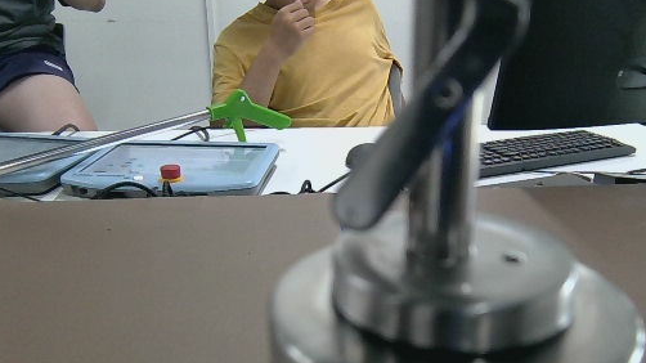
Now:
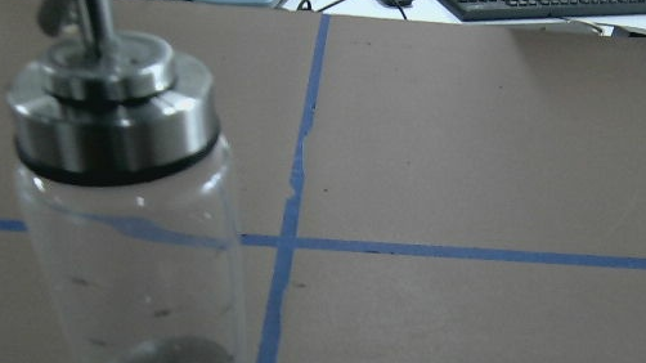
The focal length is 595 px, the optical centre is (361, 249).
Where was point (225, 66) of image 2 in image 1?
[254, 261]
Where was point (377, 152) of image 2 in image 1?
hidden
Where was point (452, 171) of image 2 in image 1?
hidden
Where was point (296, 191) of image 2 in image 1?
out of view
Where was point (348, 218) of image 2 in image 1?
out of view
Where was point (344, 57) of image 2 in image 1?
hidden
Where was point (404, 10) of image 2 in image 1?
hidden
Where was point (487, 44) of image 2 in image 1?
[509, 205]
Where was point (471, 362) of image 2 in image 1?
out of view
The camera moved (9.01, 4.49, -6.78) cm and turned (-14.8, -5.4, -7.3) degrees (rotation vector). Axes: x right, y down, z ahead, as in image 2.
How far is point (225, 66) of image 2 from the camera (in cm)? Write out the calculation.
In image 1: (254, 261)
Lens distortion: small
Without the rotation = (254, 261) rotated by (14.8, 5.4, 7.3) degrees = (318, 95)
Disparity in x = 318 - 225 = 93 px
Pixels from centre = 318 - 361 = -43 px
Depth = (focal length * move right - pixels from centre * move ahead) / disparity = (595 * 9.01 - (-43) * (-6.78)) / 93 = (5360.95 - 291.54) / 93 = 5069.41 / 93 = 54.5 cm
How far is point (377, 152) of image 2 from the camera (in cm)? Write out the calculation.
In image 1: hidden, so can't triangulate
Depth ≈ 45.4 cm
